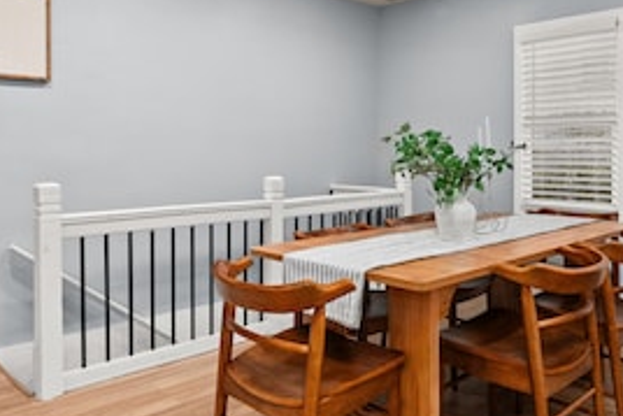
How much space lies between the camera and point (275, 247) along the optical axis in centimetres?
241

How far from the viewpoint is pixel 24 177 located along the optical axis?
3565 mm

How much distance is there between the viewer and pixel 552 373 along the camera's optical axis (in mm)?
1957

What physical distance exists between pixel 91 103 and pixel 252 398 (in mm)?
2725

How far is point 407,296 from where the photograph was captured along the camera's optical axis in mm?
1962

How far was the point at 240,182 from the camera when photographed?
471 cm

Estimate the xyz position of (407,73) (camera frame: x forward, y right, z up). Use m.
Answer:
(5.49, 0.95, 1.34)

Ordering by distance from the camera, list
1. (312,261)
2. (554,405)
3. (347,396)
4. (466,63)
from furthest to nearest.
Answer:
(466,63)
(554,405)
(312,261)
(347,396)

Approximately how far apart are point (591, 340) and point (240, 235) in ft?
9.66

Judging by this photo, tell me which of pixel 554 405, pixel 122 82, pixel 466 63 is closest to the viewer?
pixel 554 405

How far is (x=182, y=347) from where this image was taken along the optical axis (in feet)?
11.1

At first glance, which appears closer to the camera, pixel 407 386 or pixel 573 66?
pixel 407 386

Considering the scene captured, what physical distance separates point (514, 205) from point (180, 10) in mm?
3117

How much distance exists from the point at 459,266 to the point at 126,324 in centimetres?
285

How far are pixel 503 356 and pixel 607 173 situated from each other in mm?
2803

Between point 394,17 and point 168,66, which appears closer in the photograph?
point 168,66

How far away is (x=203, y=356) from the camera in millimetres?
3427

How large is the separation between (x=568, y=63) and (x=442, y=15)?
1.32 metres

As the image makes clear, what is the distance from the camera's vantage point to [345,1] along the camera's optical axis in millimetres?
5385

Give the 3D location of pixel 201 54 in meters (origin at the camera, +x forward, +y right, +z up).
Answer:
(4.33, -0.86, 1.21)

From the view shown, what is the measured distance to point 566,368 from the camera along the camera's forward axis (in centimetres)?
200

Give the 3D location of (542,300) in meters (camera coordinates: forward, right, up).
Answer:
(2.82, 1.13, -0.44)

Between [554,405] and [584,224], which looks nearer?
[554,405]
